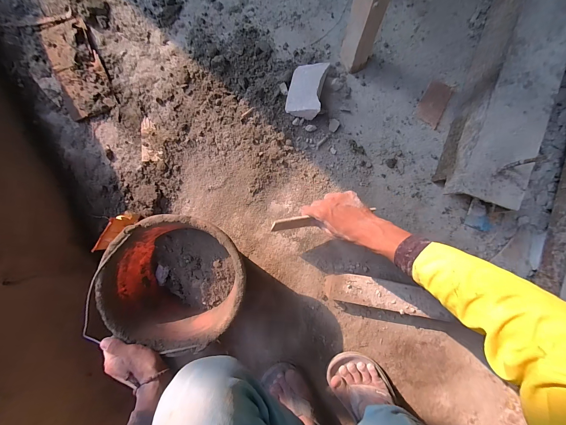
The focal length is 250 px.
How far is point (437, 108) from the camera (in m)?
0.590
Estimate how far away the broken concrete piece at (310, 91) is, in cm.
57.1
